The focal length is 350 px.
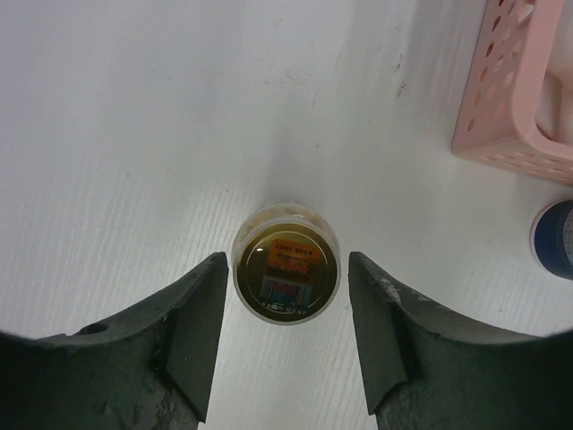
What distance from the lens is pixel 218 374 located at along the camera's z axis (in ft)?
0.73

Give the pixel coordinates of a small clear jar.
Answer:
(286, 285)

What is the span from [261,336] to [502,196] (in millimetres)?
178

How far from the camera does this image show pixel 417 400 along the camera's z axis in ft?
0.23

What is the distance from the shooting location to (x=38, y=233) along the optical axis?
0.22 metres

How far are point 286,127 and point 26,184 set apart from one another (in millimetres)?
166

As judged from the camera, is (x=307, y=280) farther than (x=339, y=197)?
No

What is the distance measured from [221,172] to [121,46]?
9.9 cm

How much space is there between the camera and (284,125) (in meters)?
0.22

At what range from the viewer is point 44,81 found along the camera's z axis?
0.21 metres

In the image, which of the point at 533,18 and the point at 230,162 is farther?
the point at 230,162

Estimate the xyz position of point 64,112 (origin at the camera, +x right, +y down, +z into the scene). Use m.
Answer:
(-0.140, -0.063, 0.214)

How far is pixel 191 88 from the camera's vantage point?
21.5cm

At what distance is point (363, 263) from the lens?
126mm

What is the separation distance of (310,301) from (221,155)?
0.410 feet

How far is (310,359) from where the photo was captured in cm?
22.2

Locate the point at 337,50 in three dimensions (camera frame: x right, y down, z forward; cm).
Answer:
(2.8, -10.2, 21.7)
